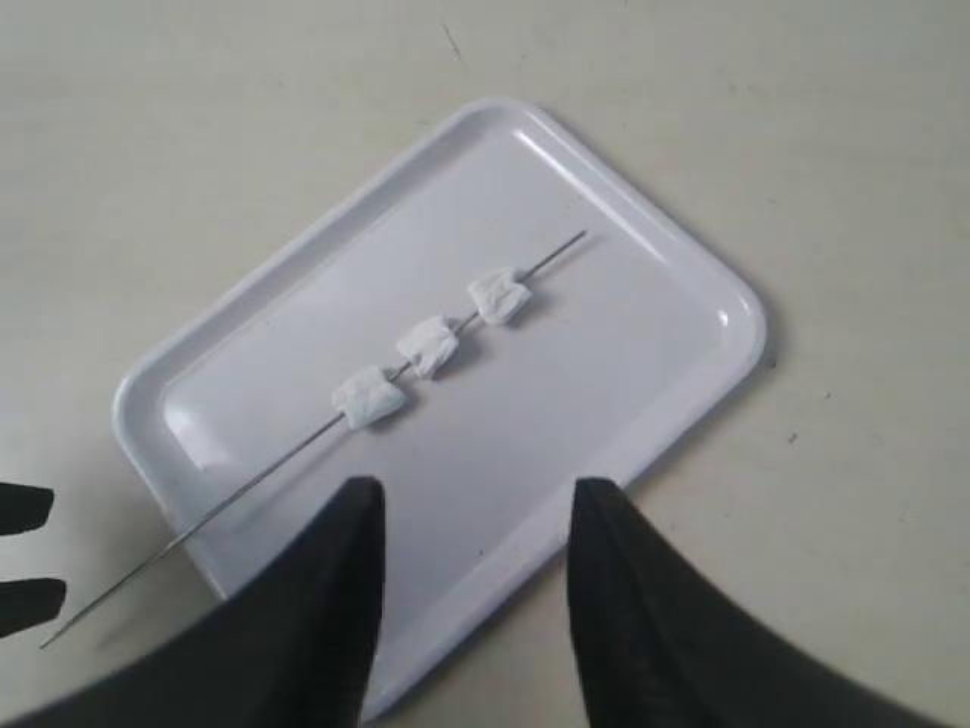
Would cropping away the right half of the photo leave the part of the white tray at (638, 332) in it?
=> no
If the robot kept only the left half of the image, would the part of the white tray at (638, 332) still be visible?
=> no
